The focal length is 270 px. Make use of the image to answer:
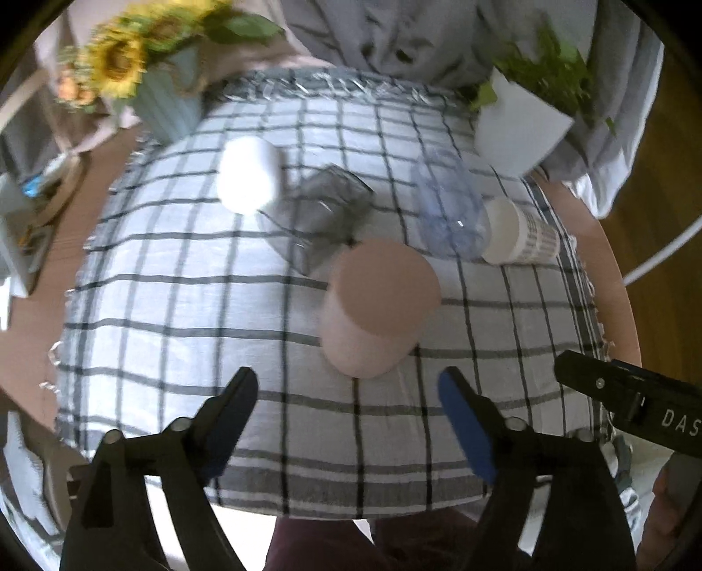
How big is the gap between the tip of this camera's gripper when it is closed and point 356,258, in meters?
0.06

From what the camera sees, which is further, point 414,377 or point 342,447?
point 414,377

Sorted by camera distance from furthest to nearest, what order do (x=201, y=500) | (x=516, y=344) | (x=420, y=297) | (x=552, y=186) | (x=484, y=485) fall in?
(x=552, y=186) > (x=516, y=344) > (x=484, y=485) > (x=420, y=297) > (x=201, y=500)

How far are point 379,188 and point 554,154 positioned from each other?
0.37 m

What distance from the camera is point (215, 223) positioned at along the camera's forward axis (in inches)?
10.34

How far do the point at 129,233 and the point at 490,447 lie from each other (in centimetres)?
38.8

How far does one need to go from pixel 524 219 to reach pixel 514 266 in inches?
2.87

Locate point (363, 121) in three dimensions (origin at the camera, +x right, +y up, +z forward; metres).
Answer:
(0.024, 0.274, 0.355)

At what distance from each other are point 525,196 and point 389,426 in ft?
1.24

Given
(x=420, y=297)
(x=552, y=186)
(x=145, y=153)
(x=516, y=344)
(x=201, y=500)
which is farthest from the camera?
(x=552, y=186)

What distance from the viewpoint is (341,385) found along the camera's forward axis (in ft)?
0.70

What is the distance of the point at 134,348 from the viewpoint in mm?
203

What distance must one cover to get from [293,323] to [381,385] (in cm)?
9.2

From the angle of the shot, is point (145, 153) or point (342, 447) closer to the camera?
point (342, 447)

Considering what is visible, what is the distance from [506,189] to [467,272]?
0.19 meters

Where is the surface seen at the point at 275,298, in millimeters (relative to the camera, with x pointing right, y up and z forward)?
(-65, 0, 237)

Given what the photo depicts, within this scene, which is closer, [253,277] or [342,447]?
[342,447]

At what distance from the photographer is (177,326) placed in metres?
0.22

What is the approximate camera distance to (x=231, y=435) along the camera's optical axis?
3.03 inches

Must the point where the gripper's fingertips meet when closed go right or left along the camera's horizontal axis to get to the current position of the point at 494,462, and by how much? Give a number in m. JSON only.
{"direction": "right", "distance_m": 0.042}

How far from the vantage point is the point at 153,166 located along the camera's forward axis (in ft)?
0.98

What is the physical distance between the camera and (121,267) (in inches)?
9.14

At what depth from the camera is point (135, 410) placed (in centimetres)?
18.1

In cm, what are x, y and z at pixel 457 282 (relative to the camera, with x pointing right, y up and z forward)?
(11.2, 1.7, 26.0)

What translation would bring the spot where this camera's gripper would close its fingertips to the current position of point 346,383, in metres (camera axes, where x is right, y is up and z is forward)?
(-0.001, -0.035, 0.083)

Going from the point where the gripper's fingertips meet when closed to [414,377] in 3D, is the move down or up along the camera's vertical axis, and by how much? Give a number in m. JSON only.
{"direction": "down", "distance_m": 0.033}

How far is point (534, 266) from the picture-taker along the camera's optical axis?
279mm
